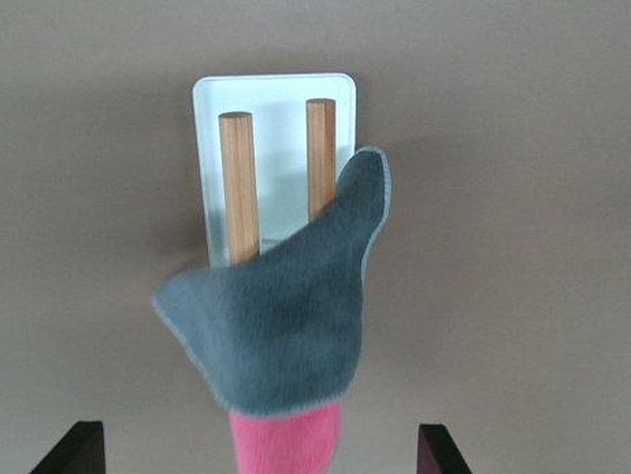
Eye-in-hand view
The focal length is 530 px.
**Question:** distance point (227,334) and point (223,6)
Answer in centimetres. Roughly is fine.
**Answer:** Best guess: 20 centimetres.

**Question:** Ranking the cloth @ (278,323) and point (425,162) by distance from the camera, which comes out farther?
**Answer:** Point (425,162) is the more distant one.

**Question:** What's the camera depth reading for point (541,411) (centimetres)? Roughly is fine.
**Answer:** Somewhere near 48 centimetres.

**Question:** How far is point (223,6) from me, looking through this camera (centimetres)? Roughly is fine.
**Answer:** Approximately 32 centimetres.

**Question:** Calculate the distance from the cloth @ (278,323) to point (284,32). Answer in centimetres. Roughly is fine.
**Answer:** Best guess: 18 centimetres.

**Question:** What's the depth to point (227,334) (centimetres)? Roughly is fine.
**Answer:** It's about 26 centimetres away.

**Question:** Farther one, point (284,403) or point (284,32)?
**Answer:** That's point (284,32).

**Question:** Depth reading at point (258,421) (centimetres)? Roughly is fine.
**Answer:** Its depth is about 29 centimetres.

